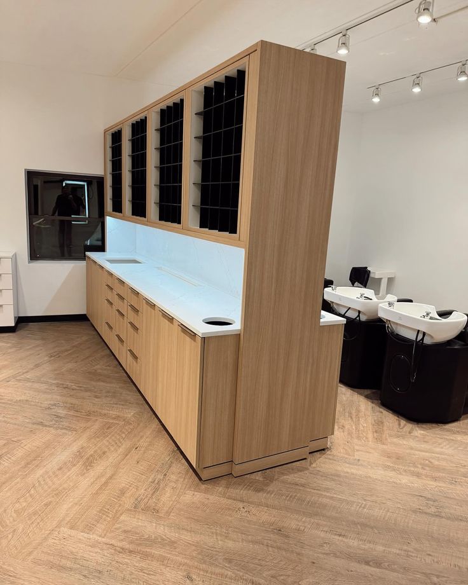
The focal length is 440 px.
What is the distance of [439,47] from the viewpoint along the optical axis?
3.83 metres

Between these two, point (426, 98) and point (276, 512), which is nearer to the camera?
point (276, 512)

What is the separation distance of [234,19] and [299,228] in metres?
1.94

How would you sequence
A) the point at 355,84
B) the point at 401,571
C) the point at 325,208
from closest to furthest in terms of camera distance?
the point at 401,571, the point at 325,208, the point at 355,84

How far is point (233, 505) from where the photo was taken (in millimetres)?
2590

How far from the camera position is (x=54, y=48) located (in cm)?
445

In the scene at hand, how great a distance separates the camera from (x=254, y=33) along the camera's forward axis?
3721 millimetres

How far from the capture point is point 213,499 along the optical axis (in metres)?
2.63

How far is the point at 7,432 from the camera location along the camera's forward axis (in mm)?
3234

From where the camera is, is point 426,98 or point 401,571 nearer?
point 401,571

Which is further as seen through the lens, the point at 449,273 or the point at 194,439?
the point at 449,273

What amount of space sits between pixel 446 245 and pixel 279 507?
4.02 m

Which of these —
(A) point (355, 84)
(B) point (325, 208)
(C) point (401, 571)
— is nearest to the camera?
(C) point (401, 571)

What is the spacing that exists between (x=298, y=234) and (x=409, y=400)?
2013 mm

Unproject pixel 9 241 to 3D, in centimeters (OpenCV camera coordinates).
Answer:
(-281, -64, 553)

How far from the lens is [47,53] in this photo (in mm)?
4641

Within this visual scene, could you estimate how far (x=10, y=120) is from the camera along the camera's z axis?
525 centimetres

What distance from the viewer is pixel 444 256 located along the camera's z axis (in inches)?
211

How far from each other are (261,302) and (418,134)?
425 centimetres

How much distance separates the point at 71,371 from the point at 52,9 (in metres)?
3.15

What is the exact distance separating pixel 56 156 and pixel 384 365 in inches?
180

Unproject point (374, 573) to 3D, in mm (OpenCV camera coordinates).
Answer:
(683, 1370, 2148)

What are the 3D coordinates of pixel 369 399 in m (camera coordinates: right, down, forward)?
(1.29, 1.01, 4.18)
